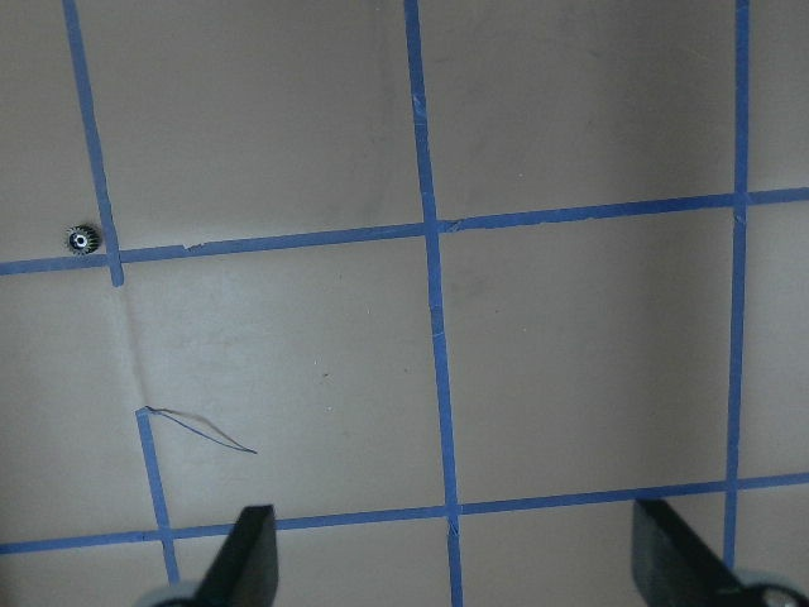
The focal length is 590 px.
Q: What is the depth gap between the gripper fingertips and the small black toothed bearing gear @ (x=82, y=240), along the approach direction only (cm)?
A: 29.7cm
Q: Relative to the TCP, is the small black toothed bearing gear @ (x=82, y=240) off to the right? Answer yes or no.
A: No
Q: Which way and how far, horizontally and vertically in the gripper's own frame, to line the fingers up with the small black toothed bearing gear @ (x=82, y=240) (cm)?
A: 26.1cm to the left; 7.3cm up
